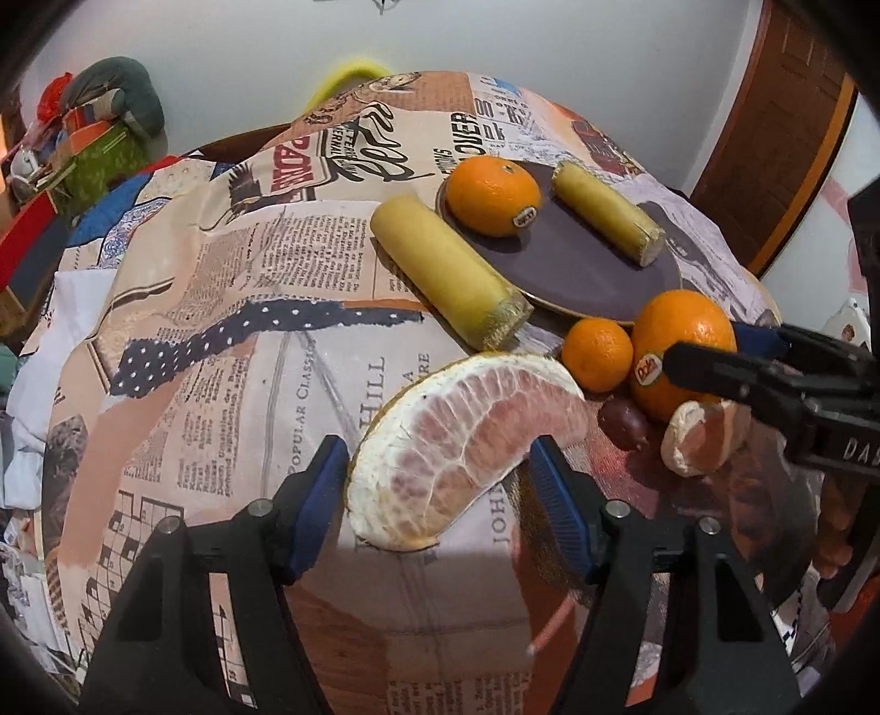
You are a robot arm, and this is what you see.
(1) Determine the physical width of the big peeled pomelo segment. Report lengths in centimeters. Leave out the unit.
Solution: 4.9
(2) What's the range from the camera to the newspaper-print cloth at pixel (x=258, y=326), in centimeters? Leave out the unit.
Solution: 14.6
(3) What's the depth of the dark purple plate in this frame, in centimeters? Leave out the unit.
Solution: 21.8
